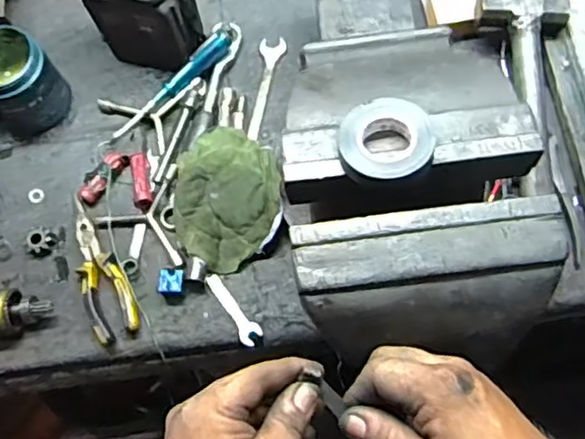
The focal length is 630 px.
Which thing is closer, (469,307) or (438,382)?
(438,382)

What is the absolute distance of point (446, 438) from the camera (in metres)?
0.346

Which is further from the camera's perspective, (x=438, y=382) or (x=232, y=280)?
(x=232, y=280)

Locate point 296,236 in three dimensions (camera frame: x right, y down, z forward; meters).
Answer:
(0.003, 0.012, 0.456)

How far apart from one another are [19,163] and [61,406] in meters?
0.487

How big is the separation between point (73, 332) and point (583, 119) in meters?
0.647

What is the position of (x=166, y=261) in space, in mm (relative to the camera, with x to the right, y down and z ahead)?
(-146, 49, 744)

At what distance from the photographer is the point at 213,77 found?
81.3 cm

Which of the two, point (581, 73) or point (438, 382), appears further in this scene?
point (581, 73)

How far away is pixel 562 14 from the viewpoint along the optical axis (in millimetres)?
751

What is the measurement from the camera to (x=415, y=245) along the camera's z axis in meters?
0.448

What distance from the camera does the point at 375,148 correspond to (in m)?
0.484

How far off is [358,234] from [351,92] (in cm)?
13.0

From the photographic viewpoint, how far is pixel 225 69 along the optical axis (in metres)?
0.820

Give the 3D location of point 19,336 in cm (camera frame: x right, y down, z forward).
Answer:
(-31.1, 13.4, 73.5)

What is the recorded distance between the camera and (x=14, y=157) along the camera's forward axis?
32.25 inches

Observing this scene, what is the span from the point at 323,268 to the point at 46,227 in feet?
1.505

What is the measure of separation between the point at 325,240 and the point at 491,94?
181 millimetres

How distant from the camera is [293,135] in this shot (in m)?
0.495

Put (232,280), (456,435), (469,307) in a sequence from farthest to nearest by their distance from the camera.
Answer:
(232,280), (469,307), (456,435)

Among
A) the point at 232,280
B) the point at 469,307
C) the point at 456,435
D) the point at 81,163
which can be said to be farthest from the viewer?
the point at 81,163

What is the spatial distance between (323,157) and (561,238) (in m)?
0.182

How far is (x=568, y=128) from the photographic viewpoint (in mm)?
744
